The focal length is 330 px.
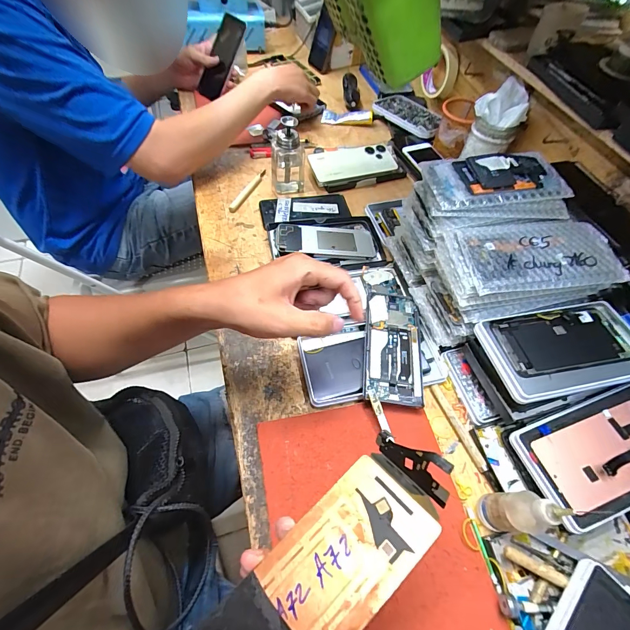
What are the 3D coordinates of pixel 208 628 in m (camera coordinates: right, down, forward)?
(-0.067, 0.199, 0.212)

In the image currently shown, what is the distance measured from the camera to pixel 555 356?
0.380m

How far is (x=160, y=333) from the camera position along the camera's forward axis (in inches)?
12.54

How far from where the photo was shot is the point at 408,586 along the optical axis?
31.6cm

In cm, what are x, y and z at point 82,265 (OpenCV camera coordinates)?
(-49.3, -10.5, 70.8)

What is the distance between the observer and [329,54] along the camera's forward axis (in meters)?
0.832

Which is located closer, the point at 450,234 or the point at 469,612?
the point at 469,612

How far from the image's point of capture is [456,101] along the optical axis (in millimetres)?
630

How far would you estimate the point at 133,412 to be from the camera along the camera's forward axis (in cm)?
39.8

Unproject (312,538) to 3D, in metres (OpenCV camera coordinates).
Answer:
(-0.002, 0.153, 0.228)

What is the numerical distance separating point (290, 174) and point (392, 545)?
0.555 m

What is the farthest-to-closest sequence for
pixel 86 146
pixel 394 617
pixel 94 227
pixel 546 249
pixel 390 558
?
pixel 94 227, pixel 86 146, pixel 546 249, pixel 394 617, pixel 390 558

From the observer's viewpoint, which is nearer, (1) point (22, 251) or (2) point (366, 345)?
(2) point (366, 345)

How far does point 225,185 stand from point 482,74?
0.505 metres

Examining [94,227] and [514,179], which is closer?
[514,179]

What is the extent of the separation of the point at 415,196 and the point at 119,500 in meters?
0.476

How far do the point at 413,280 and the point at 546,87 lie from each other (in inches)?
12.10

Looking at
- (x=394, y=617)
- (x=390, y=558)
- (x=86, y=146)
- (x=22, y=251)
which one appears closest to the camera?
(x=390, y=558)

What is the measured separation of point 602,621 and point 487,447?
0.521ft

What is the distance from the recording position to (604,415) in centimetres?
37.2

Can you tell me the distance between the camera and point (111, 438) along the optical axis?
0.344 meters

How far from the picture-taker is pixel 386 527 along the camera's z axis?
21.7 centimetres

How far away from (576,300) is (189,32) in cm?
101.5
